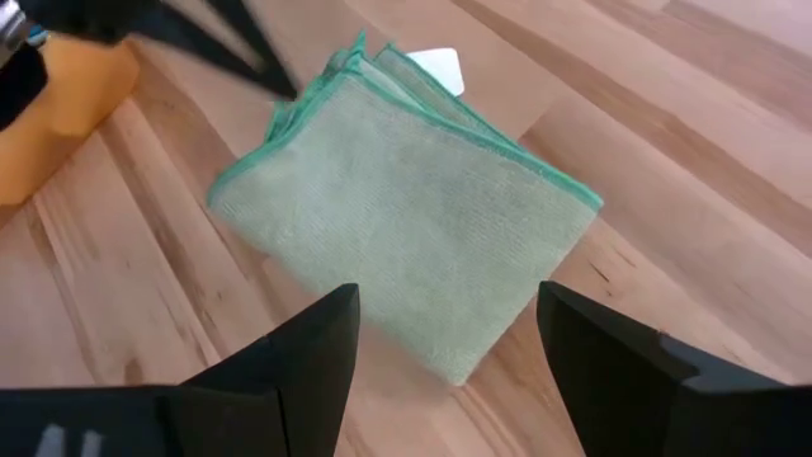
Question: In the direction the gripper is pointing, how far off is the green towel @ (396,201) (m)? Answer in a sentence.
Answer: Along where the gripper points, the separation between its tips and the green towel is 0.138 meters.

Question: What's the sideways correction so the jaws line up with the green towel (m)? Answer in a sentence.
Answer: For the fingers to line up with the green towel, the hand should shift 0.020 meters left.

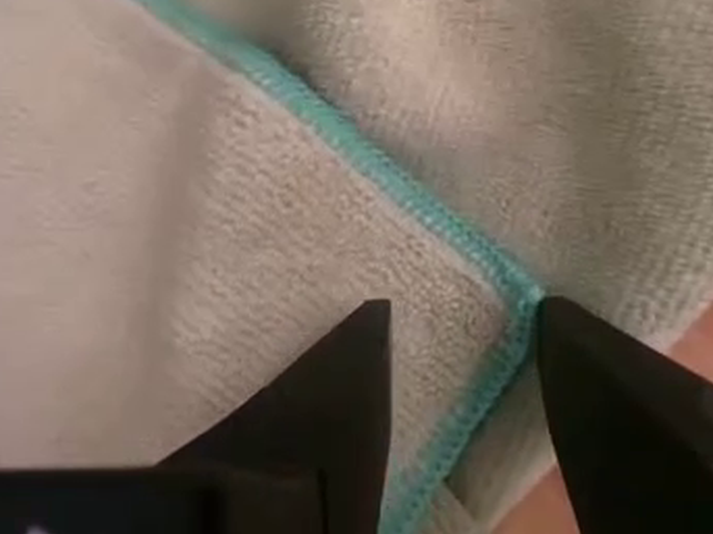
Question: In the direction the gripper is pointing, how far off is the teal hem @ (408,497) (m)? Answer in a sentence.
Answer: Along where the gripper points, the separation between its tips and the teal hem @ (408,497) is 0.006 meters.

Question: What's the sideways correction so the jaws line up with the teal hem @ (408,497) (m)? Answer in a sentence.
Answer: For the fingers to line up with the teal hem @ (408,497), the hand should shift 0.010 meters left.

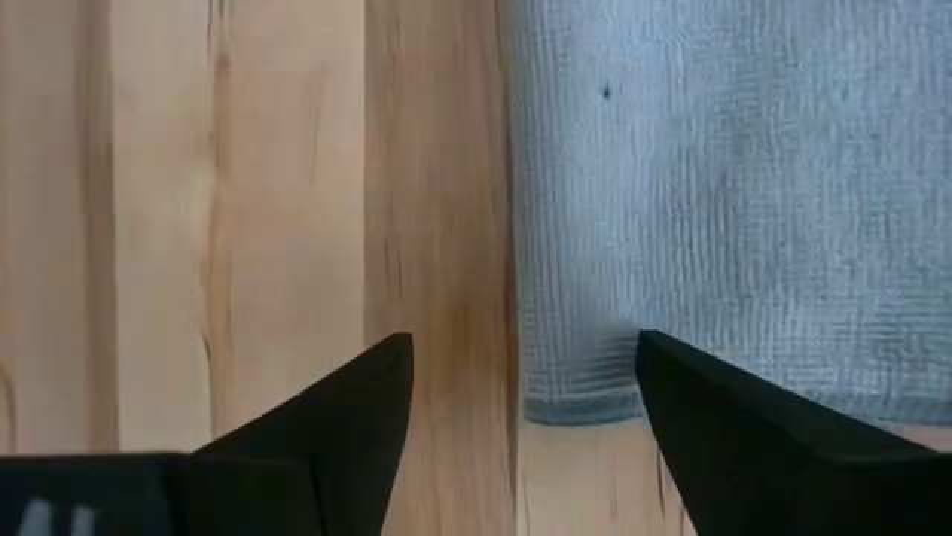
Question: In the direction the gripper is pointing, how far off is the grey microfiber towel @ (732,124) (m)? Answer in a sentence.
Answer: Along where the gripper points, the separation between its tips and the grey microfiber towel is 0.020 meters.

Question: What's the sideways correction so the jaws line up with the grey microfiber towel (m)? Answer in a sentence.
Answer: For the fingers to line up with the grey microfiber towel, the hand should shift 0.047 meters right.

